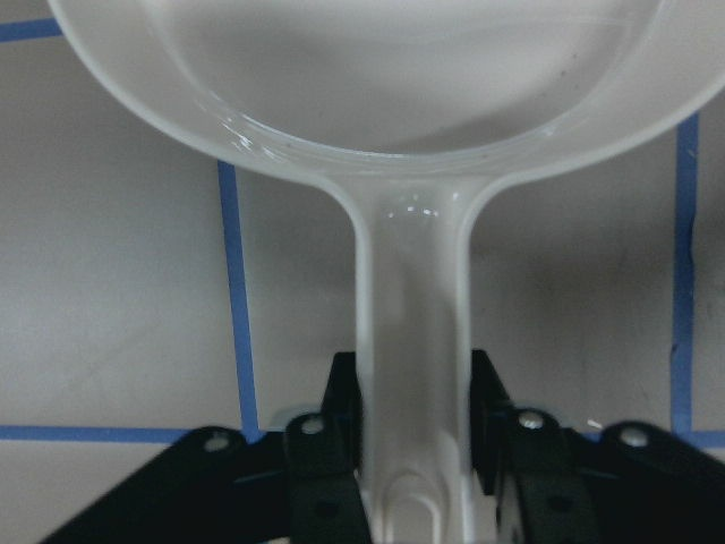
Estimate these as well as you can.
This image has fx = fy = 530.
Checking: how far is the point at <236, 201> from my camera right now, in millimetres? Looks like 306 millimetres.
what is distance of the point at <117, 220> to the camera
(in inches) Around 12.4 inches.
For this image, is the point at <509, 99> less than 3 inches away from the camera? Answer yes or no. No.
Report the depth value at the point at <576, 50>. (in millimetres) Approximately 185 millimetres.
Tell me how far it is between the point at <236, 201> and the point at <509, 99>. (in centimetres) Roughly 17.4 centimetres in a straight line.
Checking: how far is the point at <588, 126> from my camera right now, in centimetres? That's 17.0 centimetres.
